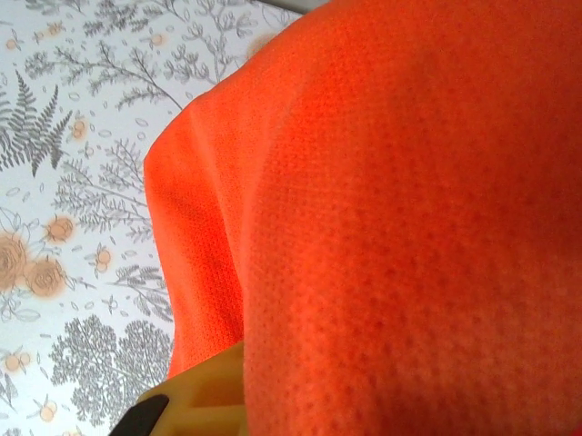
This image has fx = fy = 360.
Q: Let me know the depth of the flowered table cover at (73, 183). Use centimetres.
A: 27.9 cm
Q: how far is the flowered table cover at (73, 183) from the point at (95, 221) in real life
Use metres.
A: 0.038 m
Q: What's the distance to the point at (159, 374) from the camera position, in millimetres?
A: 250 mm
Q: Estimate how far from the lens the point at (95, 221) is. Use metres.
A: 0.272 m
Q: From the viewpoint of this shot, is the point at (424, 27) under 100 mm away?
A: Yes
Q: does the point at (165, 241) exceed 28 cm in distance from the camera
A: No
